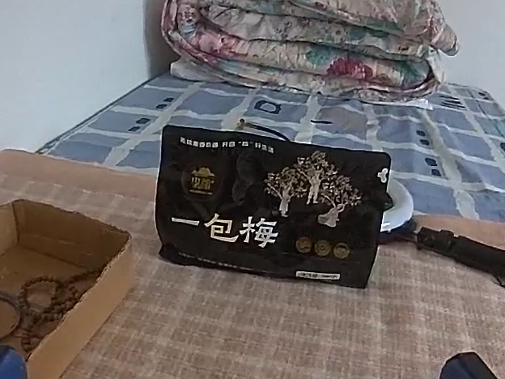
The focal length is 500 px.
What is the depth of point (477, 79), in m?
1.55
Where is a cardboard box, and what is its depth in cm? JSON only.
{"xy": [19, 241], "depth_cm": 54.0}
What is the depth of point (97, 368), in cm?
40.3
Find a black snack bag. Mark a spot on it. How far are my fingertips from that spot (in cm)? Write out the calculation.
Where the fingertips would meet: pixel (232, 341), depth ≈ 12.9 cm
Black snack bag: pixel (244, 201), depth ≈ 51.4 cm
Forward = object depth - fingertip depth = 51.4 - 12.9 = 38.5 cm
Right of the fingertips ≈ 1.5 cm
Down from the fingertips ≈ -3.9 cm
Straight-line distance = √(forward² + right² + down²) = √(38.5² + 1.5² + (-3.9)²) = 38.7 cm
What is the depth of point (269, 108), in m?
1.11
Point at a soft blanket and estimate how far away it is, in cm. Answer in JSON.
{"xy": [311, 29], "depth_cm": 117.6}
